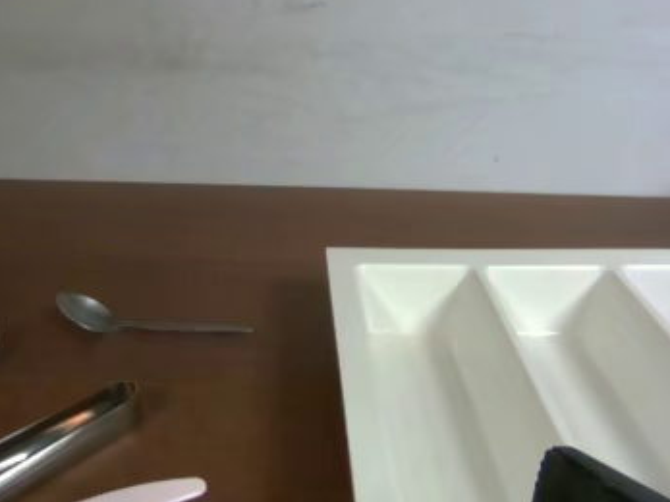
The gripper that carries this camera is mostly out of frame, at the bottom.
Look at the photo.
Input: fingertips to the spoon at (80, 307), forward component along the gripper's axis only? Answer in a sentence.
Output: Projected onto the approach axis, the distance from the fingertips to the spoon at (80, 307) comes to 29.5 cm.
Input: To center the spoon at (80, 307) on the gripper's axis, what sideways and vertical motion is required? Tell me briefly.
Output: Shift 11.0 cm to the left and 14.0 cm down.
